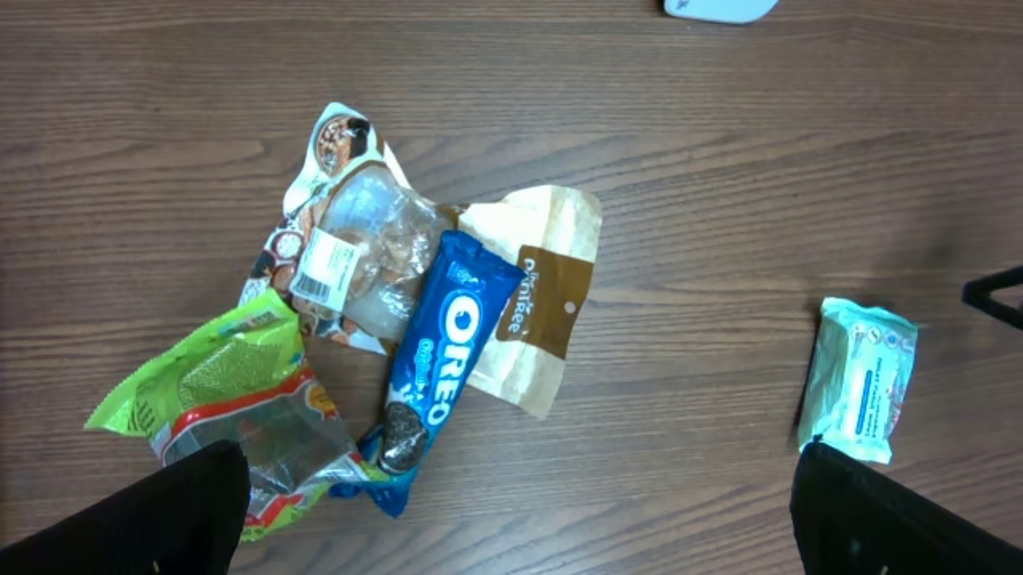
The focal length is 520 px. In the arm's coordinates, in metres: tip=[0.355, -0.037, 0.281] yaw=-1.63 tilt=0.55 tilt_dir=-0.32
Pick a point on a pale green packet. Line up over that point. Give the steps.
Pale green packet: pixel (865, 350)
Spot straight below the gripper: (452, 369)
Error right in the image ≈ 0.317 m
Error up in the image ≈ 0.012 m
Image right, in the arm's axes = (cos(yaw), sin(yaw)) = (cos(-1.63), sin(-1.63)) = (-0.059, -0.998)
Image up, in the arm's axes = (-sin(yaw), cos(yaw)) = (0.998, -0.059)
Move = error right × image right + error up × image up = 0.317 × (-0.059, -0.998) + 0.012 × (0.998, -0.059) = (-0.007, -0.317) m
New position = tip + move = (0.355, -0.037) + (-0.007, -0.317) = (0.348, -0.354) m
Distance to move = √((-0.007)² + (-0.317)²) = 0.317 m
Lined up already (within 0.02 m)? 0.317 ≥ 0.02, so no
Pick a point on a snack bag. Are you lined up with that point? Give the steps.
Snack bag: pixel (229, 388)
Spot straight below the gripper: (452, 369)
Error right in the image ≈ -0.133 m
Error up in the image ≈ -0.013 m
Image right, in the arm's axes = (cos(yaw), sin(yaw)) = (cos(-1.63), sin(-1.63)) = (-0.059, -0.998)
Image up, in the arm's axes = (-sin(yaw), cos(yaw)) = (0.998, -0.059)
Move = error right × image right + error up × image up = -0.133 × (-0.059, -0.998) + (-0.013) × (0.998, -0.059) = (-0.005, 0.134) m
New position = tip + move = (0.355, -0.037) + (-0.005, 0.134) = (0.350, 0.097) m
Distance to move = √((-0.005)² + 0.134²) = 0.134 m
Lined up (within 0.02 m)? 0.134 ≥ 0.02, so no
